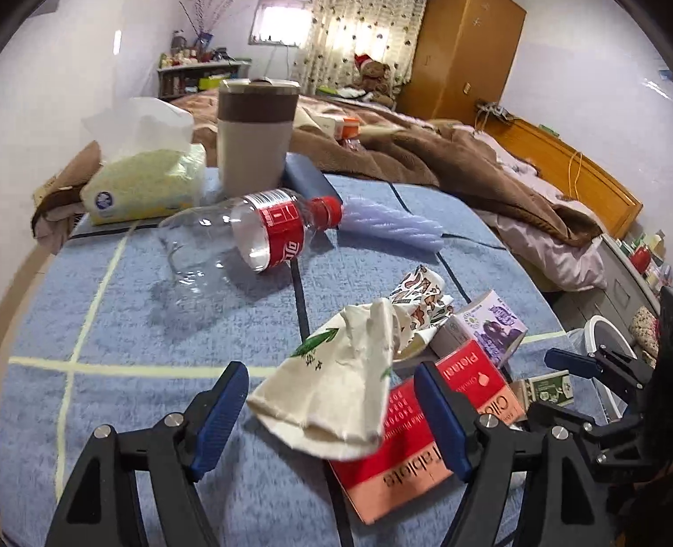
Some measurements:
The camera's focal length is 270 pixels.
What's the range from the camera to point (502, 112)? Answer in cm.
142.5cm, roughly.
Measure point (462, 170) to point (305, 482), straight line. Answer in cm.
approx 73.6cm
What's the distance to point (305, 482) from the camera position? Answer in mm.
Estimated at 108mm.
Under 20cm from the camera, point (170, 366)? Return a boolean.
True
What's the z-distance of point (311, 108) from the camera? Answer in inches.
The depth is 40.9in.
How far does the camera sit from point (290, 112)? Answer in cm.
Somewhere near 24.2cm.
